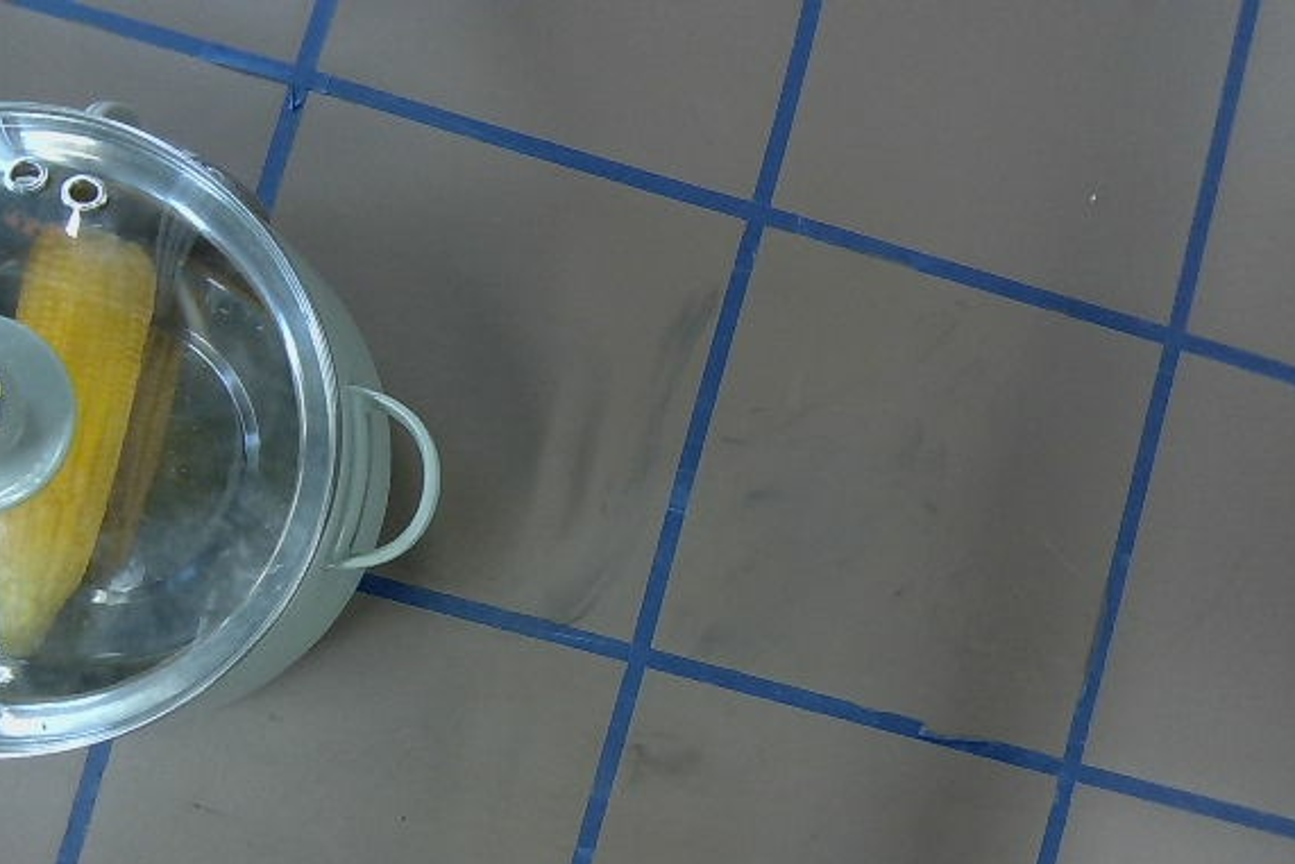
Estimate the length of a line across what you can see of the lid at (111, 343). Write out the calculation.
Actual size ≈ 22.8 cm
Edges: (111, 121), (111, 735)
Size in pixels = 735 − 121 = 614 px
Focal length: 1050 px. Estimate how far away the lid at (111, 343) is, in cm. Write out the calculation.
Depth = focal length × actual size / size in pixels = 1050 × 22.8 / 614 = 39.0 cm
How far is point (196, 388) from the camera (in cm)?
44.2
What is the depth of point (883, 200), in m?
0.549
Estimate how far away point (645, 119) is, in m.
0.540
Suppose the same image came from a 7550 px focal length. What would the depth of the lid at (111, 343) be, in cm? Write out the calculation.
Depth = focal length × actual size / size in pixels = 7550 × 22.8 / 614 = 280.4 cm
